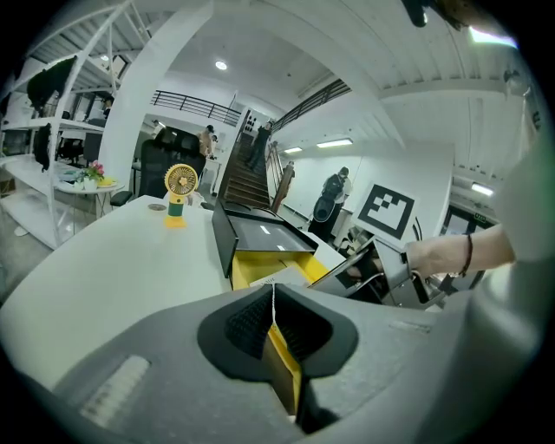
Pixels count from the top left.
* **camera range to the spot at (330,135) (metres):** 3.14
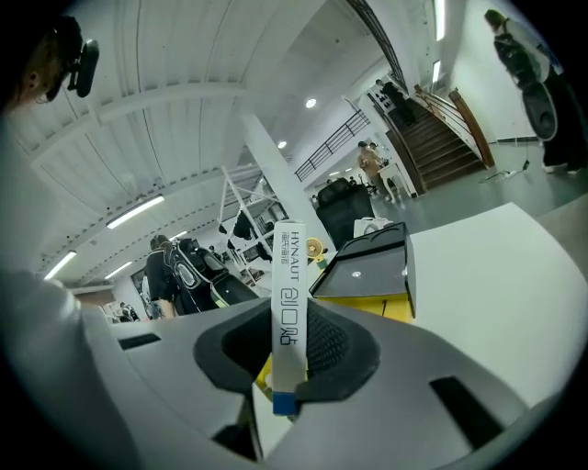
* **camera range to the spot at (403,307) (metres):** 0.18
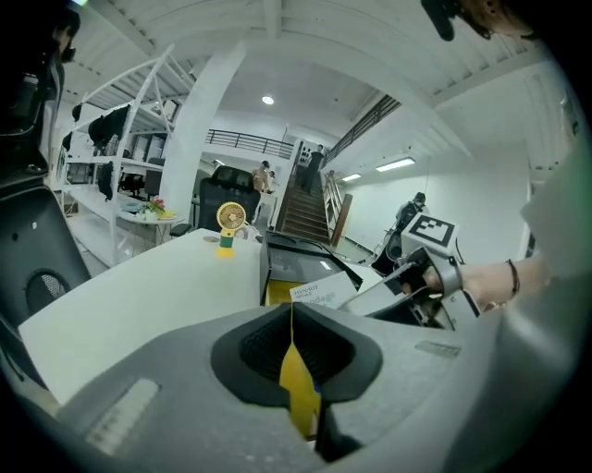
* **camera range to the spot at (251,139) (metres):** 5.78
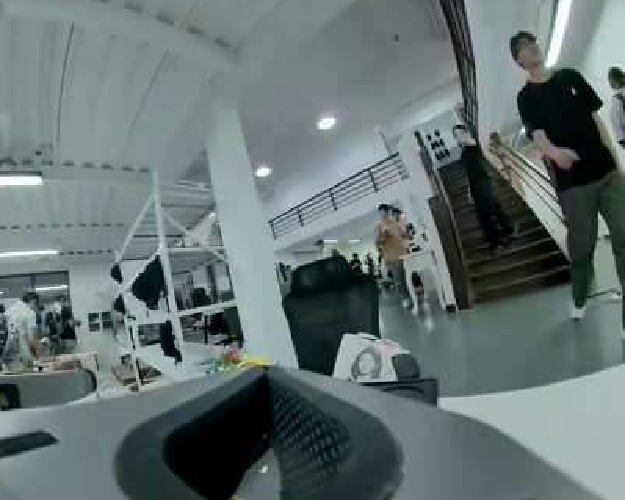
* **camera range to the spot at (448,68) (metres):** 5.05
